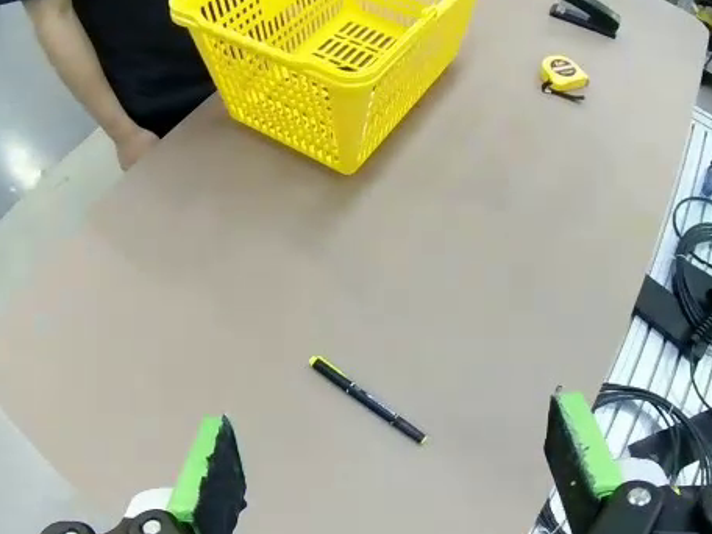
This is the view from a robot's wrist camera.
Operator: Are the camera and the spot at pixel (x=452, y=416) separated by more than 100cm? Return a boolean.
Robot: False
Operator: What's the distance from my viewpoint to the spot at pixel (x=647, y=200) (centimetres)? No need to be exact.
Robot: Around 65cm
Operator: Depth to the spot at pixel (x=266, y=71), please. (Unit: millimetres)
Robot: Around 536mm
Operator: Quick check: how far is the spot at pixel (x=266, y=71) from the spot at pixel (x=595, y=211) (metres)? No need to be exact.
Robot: Around 0.42m
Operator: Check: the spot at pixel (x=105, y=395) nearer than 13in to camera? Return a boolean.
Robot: False
